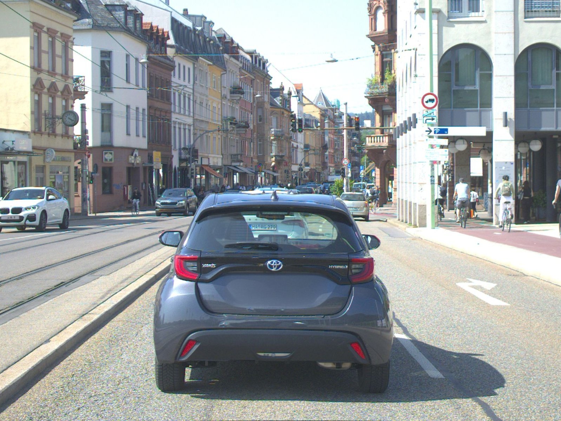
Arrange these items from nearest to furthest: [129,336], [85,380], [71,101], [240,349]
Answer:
1. [240,349]
2. [85,380]
3. [129,336]
4. [71,101]

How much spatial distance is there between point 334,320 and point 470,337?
15.4 ft

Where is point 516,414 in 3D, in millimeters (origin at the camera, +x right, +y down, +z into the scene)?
(1625, 1392, 8272)

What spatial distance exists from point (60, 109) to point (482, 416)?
63640 mm

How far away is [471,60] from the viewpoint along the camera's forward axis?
148 ft

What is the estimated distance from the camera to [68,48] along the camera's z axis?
234ft

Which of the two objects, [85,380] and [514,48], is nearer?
[85,380]

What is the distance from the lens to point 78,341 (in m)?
11.1

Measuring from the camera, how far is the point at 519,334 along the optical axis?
12897 millimetres

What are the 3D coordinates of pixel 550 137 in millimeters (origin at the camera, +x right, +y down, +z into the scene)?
(10422, -2800, 46379)

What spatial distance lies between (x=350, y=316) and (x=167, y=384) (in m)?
1.35

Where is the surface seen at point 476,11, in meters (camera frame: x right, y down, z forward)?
(7.34, -7.40, 44.91)

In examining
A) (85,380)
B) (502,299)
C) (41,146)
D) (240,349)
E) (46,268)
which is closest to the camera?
(240,349)

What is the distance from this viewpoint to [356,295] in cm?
835

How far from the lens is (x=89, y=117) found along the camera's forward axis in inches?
2721

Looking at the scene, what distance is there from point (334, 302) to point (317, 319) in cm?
17

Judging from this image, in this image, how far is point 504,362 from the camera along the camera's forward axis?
10.8 metres

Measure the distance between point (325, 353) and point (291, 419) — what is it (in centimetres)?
56

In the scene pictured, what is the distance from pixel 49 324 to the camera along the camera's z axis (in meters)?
12.7

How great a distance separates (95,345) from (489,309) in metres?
6.05

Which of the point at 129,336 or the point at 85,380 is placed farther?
the point at 129,336

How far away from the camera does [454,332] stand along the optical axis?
13063 mm

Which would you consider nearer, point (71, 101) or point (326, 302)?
point (326, 302)
